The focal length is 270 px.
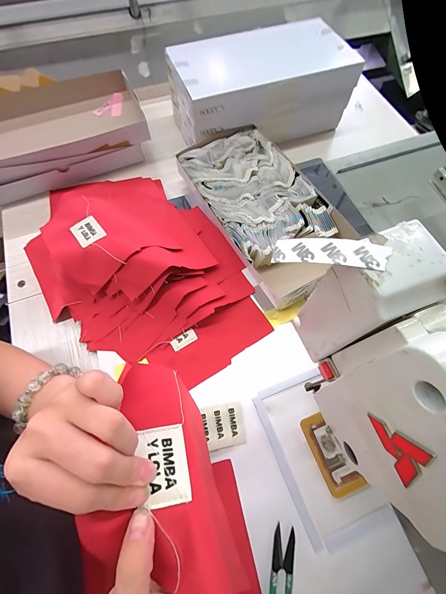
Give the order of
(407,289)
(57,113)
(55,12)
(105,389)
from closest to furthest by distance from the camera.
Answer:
1. (407,289)
2. (105,389)
3. (57,113)
4. (55,12)

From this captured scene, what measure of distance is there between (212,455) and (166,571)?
14.9 centimetres

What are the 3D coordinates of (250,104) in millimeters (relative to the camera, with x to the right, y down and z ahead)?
(46, -322, 461)

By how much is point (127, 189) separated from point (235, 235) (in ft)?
0.74

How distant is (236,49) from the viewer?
510mm

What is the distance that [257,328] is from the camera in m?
0.38

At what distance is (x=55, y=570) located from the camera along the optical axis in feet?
0.72

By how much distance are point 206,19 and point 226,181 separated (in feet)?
2.57

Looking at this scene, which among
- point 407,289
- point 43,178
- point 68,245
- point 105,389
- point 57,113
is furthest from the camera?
point 57,113

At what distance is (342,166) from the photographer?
0.53m

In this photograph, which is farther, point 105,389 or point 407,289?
point 105,389

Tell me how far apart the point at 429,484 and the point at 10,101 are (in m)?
0.76

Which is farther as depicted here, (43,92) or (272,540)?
(43,92)

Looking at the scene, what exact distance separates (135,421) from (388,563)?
1.018ft

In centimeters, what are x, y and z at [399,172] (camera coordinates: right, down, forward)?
(33.1, -23.3, 51.5)

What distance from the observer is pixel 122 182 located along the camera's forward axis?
0.51m

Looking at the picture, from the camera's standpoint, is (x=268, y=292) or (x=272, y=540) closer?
(x=272, y=540)

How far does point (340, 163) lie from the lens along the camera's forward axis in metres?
0.53

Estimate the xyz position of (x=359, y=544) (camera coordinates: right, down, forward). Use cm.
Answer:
(14.4, 26.2, 29.0)

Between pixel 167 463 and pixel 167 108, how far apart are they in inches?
26.73

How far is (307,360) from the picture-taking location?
0.36 m

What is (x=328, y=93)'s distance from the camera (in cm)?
49.3

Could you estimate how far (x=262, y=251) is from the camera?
15.40 inches
